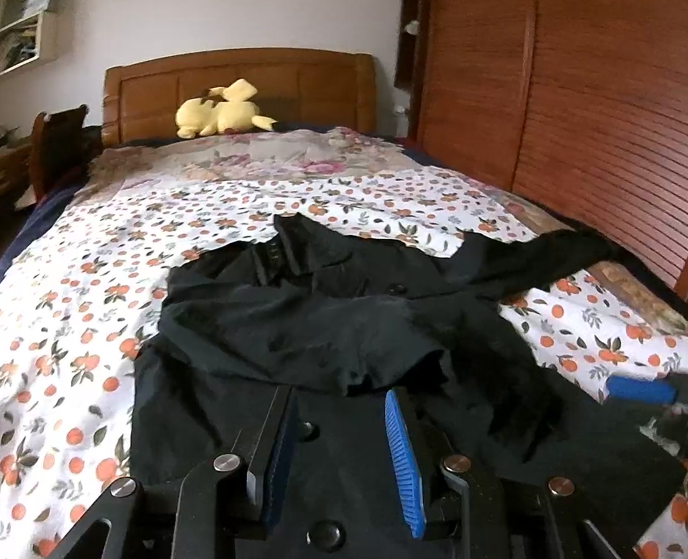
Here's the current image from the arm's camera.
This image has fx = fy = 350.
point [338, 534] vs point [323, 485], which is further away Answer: point [323, 485]
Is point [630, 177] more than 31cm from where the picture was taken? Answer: yes
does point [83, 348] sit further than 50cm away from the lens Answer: no
